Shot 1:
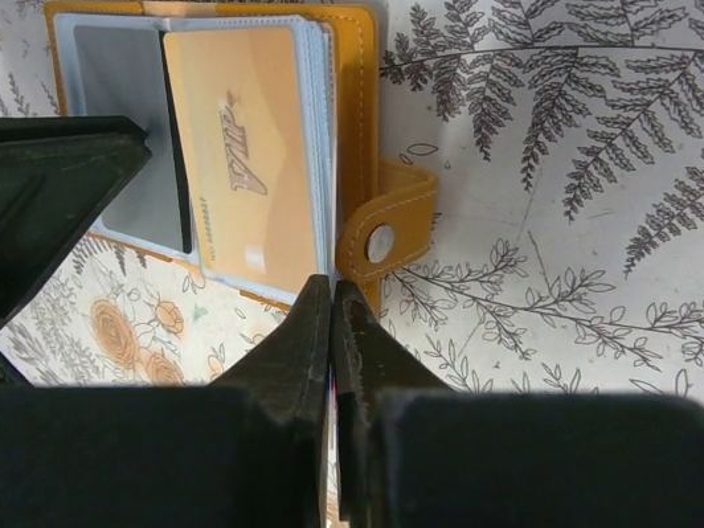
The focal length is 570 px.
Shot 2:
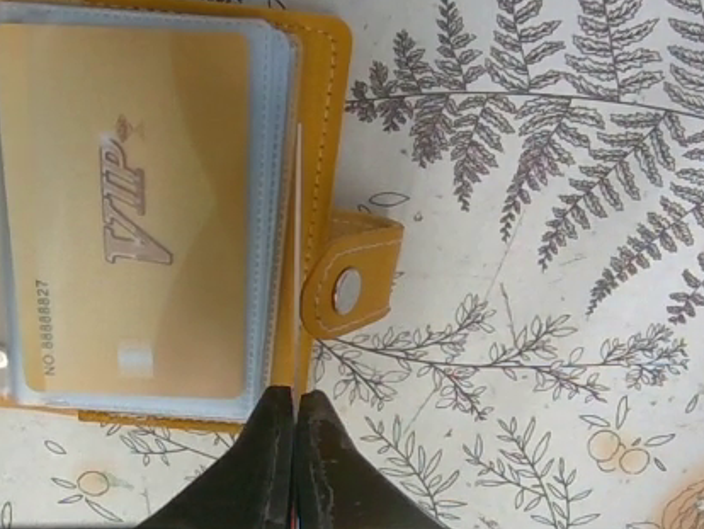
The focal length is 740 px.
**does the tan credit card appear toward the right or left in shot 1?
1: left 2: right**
1: left

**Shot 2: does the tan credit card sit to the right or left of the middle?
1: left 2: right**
1: left

